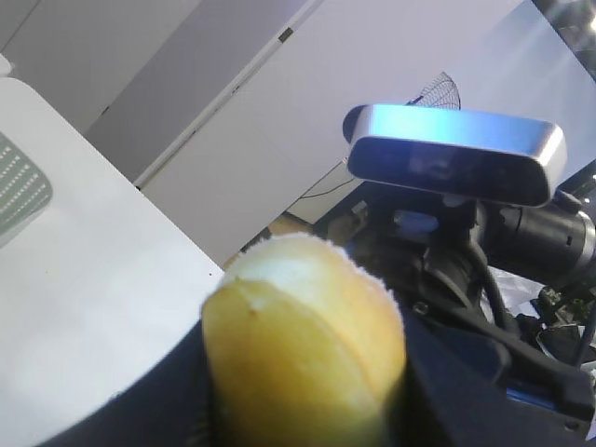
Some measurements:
From this vantage point, how far off is point [361, 139] (cm)? It's 17.7 cm away.
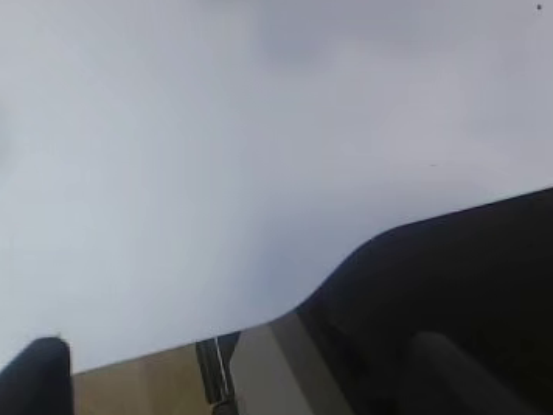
From this vantage point, how far off is point [16, 139] (cm)? It's 27.6 cm away.
